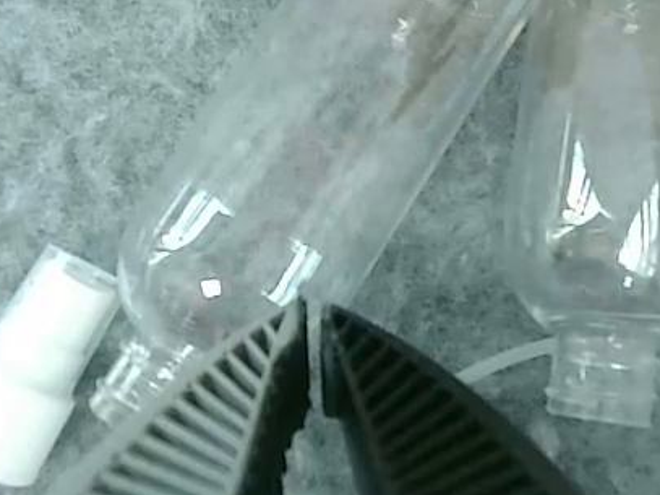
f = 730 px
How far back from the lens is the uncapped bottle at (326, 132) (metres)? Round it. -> 0.17 m
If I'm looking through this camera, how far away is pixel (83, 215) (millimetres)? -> 174 mm
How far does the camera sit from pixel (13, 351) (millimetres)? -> 166 mm
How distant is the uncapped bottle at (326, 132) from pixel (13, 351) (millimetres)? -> 83 mm
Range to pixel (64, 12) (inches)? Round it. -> 7 in
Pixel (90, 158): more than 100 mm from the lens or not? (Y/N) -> Y
